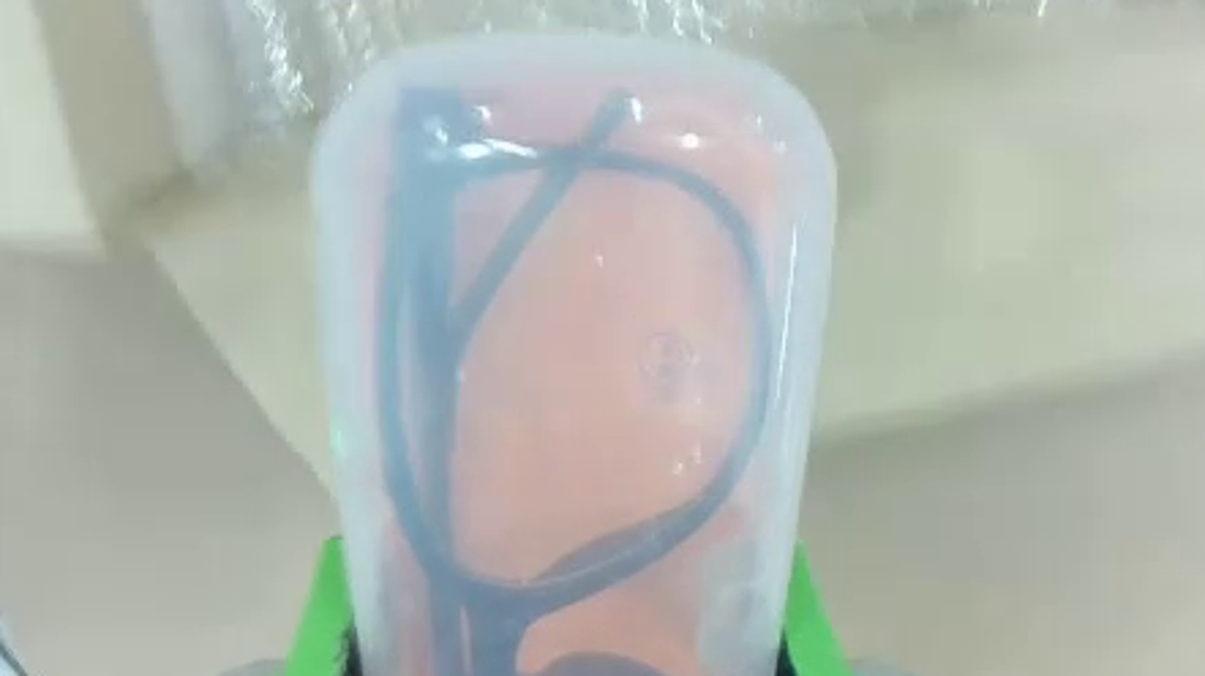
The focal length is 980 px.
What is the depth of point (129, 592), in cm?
36.7
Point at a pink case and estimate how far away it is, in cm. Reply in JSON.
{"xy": [568, 459], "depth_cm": 11.8}
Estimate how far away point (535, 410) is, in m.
0.12
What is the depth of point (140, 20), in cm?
22.7
